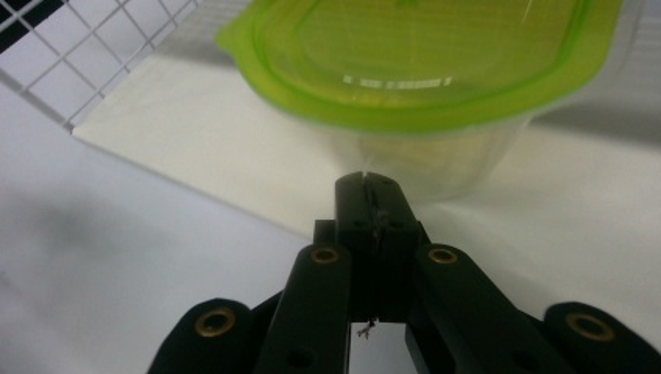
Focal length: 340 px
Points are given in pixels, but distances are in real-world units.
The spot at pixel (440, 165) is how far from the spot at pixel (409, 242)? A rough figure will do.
approx. 2 inches
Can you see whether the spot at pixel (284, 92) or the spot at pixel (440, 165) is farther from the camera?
the spot at pixel (440, 165)
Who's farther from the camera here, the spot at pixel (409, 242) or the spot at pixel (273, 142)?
the spot at pixel (273, 142)
